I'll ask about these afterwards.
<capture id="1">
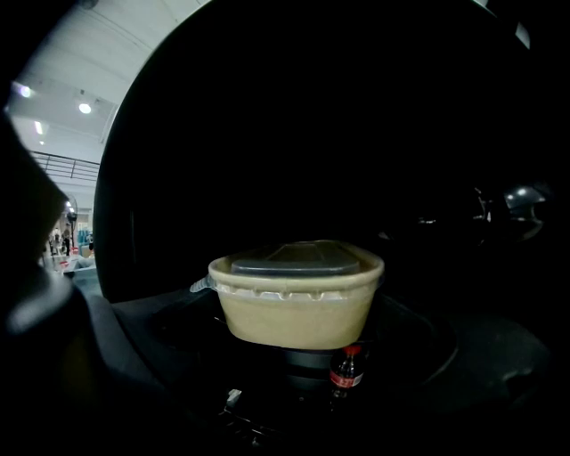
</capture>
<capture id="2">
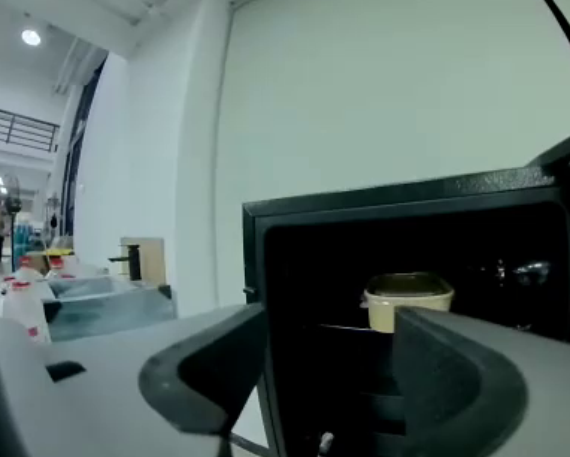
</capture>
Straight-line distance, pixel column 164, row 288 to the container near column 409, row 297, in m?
about 0.996 metres

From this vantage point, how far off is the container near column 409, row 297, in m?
about 0.235 metres

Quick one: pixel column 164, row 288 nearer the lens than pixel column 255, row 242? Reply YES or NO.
NO

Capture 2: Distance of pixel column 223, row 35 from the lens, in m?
about 1.192 metres

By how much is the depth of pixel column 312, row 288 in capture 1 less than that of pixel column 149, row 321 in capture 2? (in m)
0.801 metres

